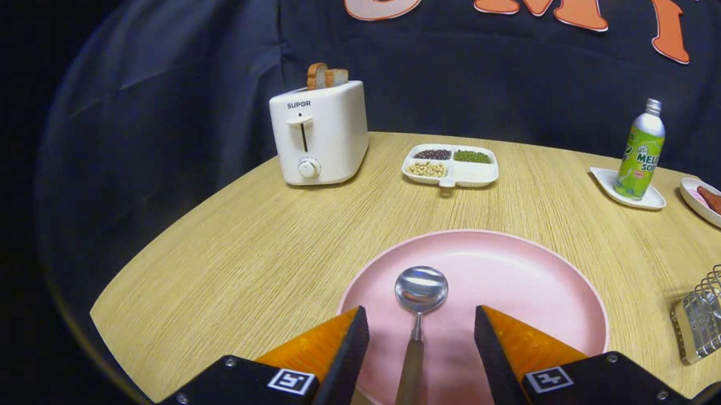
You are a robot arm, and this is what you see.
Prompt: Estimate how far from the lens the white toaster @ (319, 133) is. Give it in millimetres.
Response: 364 mm

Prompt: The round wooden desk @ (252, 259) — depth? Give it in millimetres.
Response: 279 mm

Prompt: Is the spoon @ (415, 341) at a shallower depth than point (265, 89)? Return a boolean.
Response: true

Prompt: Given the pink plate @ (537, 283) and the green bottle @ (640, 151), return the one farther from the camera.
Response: the green bottle

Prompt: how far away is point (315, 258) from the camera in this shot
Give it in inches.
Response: 10.7 in

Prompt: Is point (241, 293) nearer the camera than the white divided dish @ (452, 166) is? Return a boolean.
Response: true

